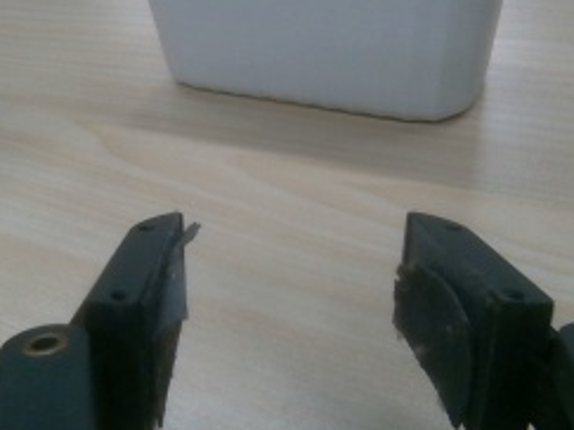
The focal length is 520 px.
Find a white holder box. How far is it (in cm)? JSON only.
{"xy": [341, 22], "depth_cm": 19.2}
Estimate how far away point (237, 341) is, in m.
0.143
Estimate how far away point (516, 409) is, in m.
0.073
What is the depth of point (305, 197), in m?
0.184
